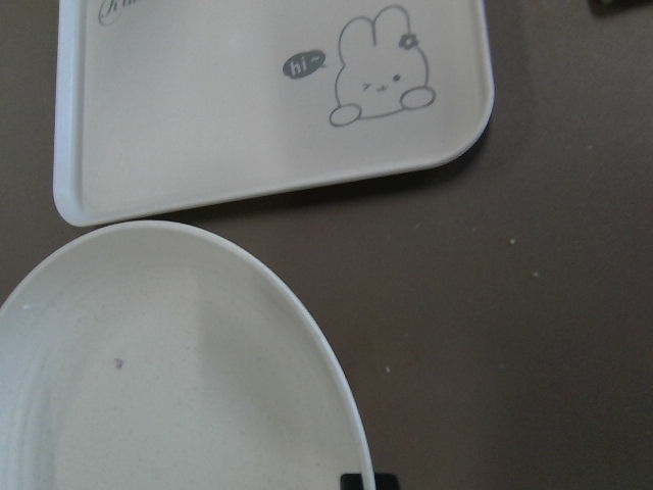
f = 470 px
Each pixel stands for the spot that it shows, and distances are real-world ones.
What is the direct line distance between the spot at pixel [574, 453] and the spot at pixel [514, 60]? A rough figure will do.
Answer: 18 centimeters
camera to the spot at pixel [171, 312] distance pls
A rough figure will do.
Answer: 20 centimeters
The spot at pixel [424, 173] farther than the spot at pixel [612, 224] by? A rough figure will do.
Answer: 4 centimeters
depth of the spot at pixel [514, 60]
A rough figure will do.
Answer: 23 centimeters
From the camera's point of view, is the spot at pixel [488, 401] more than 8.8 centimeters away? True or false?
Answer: True
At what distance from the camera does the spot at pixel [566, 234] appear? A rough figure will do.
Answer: 21 centimeters
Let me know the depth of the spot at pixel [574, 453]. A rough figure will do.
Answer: 20 centimeters
